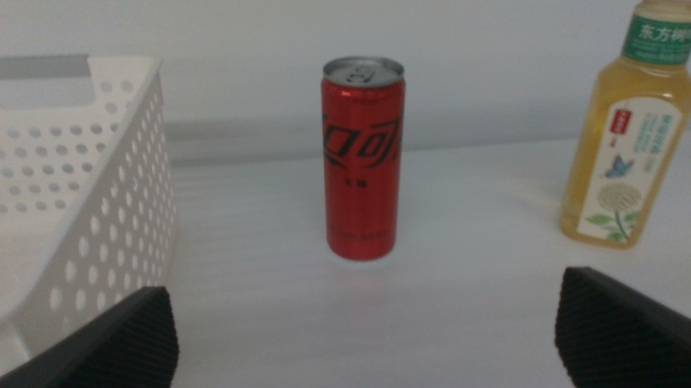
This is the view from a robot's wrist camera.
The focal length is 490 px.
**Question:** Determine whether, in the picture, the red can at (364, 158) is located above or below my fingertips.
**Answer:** Above.

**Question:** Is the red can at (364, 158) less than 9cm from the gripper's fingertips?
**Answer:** Nope.

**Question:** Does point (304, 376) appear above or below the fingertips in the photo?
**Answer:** Below.

